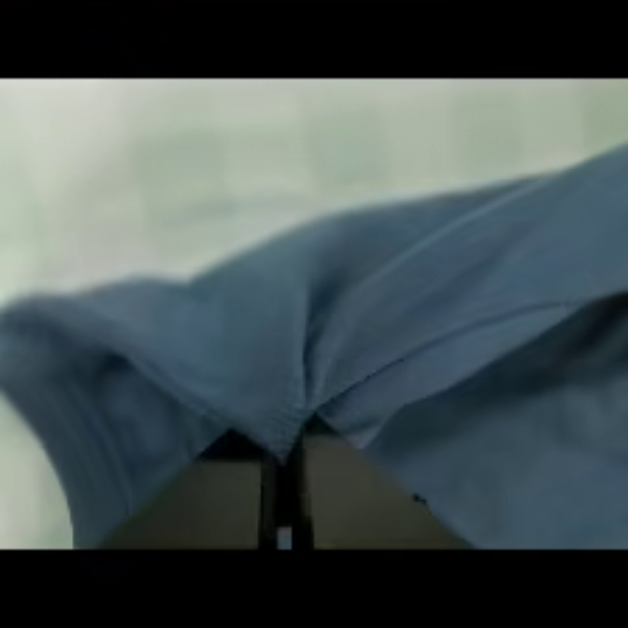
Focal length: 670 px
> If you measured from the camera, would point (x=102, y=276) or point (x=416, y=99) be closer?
Point (x=102, y=276) is nearer.
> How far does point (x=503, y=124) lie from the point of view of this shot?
Estimated at 13.0 inches.
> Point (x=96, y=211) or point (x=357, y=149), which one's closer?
The nearer one is point (x=96, y=211).
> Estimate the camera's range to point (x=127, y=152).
That's 10.5 inches.
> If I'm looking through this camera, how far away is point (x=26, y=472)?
10.1 inches.
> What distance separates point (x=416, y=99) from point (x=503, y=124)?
Around 1.9 inches.
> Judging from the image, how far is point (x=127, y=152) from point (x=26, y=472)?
The distance is about 5.1 inches.
